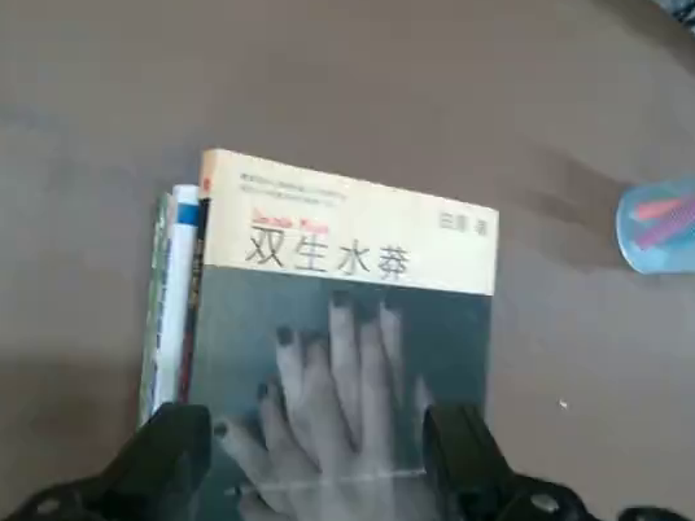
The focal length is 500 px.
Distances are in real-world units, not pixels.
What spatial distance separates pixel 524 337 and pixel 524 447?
0.271 feet

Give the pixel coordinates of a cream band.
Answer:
[350,235]

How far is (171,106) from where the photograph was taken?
265 mm

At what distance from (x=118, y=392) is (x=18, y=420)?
42 mm

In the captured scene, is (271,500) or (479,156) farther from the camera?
(479,156)

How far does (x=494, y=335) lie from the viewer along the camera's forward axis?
1.208ft

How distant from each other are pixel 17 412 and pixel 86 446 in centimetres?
3.4

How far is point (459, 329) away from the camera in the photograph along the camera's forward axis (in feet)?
0.92

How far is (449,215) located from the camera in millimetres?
275

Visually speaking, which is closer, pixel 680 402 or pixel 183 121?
pixel 183 121

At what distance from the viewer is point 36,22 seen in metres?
0.24

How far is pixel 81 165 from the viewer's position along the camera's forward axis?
0.799ft

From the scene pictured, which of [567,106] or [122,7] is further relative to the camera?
[567,106]

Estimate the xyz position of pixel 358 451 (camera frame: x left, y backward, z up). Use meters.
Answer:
(-0.005, -0.247, -0.094)

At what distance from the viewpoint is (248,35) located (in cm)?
28.8

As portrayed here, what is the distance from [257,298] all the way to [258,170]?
57 mm

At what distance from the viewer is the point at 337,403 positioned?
24.4 centimetres

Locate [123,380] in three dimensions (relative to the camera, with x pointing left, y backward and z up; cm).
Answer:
(11.0, -24.8, -5.9)
